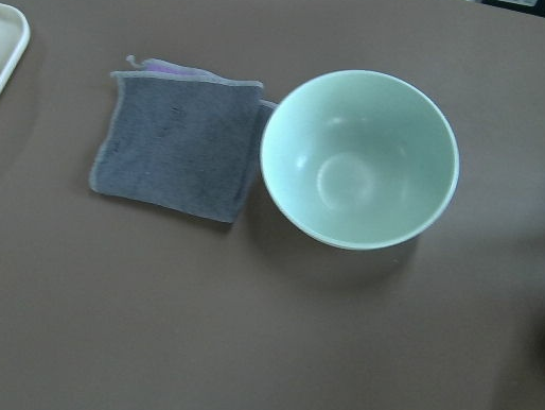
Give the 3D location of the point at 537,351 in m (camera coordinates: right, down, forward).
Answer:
(0.182, 0.101, 0.338)

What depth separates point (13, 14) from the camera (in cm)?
45.8

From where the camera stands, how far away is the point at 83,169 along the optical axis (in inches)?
16.11

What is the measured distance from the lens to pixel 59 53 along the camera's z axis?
451 mm

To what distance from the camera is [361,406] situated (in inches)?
13.13

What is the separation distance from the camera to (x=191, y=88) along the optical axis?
41.8 cm

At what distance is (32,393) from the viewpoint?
350 millimetres

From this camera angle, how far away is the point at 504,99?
1.333 feet

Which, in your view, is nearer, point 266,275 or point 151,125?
point 266,275

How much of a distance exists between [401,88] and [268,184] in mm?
120

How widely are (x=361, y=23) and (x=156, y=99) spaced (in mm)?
195

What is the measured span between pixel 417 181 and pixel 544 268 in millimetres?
112

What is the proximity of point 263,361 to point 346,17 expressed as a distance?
1.005ft

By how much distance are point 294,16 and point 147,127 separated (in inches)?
6.67

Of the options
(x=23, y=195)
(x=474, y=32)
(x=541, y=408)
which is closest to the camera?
(x=541, y=408)

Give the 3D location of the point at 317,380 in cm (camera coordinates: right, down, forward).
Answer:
(3.1, 12.2, 34.1)

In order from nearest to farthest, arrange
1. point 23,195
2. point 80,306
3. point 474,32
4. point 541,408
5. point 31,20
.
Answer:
point 541,408, point 80,306, point 23,195, point 474,32, point 31,20

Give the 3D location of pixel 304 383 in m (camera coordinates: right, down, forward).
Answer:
(0.022, 0.124, 0.341)

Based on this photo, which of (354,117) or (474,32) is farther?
(474,32)

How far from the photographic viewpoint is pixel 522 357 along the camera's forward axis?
0.337 meters

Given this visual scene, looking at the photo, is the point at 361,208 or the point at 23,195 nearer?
the point at 361,208

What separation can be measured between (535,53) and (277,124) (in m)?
0.243

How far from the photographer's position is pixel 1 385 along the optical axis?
0.353 metres
